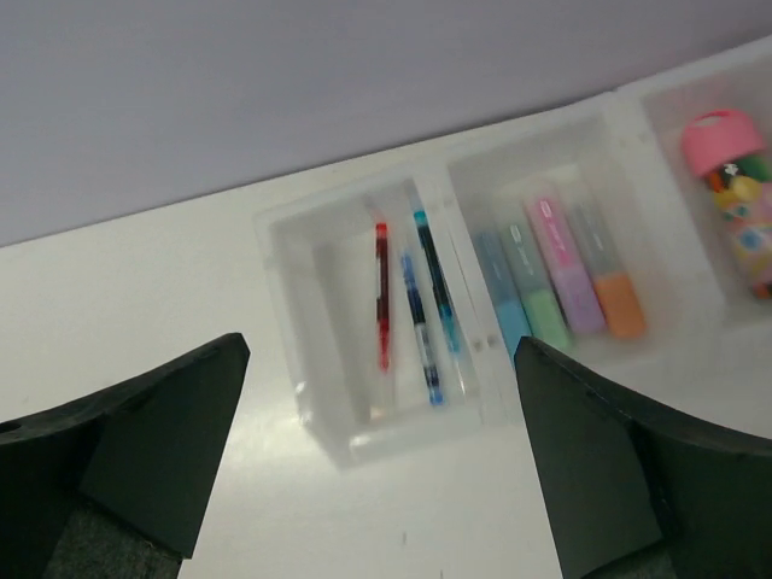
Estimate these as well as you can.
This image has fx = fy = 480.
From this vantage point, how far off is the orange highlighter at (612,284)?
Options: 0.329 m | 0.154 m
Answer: 0.329 m
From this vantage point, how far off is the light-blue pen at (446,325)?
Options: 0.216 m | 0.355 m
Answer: 0.355 m
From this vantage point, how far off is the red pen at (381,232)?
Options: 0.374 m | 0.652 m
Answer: 0.374 m
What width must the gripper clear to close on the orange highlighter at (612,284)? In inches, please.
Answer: 0.9 in
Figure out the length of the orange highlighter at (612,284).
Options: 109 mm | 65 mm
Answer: 109 mm
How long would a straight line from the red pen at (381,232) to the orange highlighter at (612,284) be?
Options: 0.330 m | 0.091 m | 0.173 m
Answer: 0.173 m
